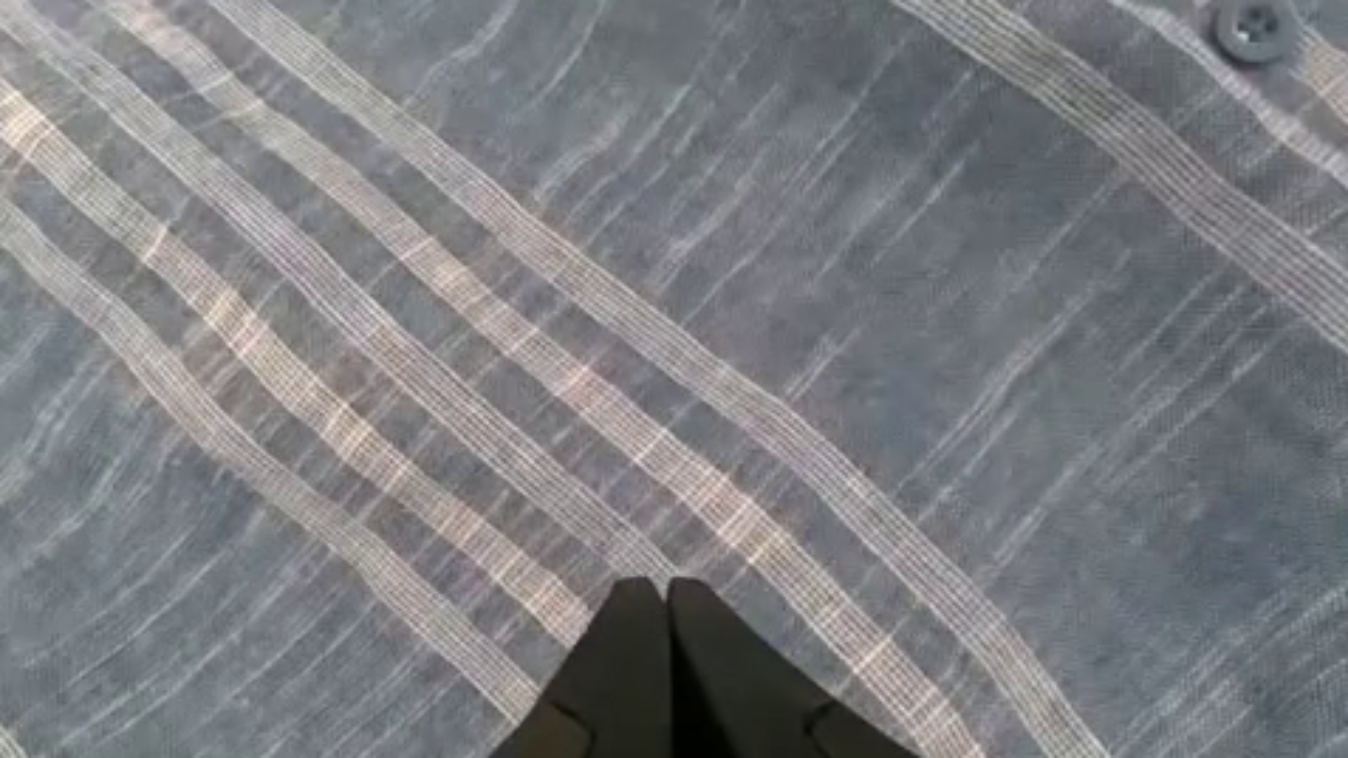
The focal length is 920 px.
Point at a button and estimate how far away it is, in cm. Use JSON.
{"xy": [1253, 15], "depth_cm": 15.1}
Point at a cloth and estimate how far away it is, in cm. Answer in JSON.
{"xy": [286, 306], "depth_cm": 18.1}
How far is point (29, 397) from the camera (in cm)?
18.7
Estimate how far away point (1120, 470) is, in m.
0.15
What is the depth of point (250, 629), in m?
0.17
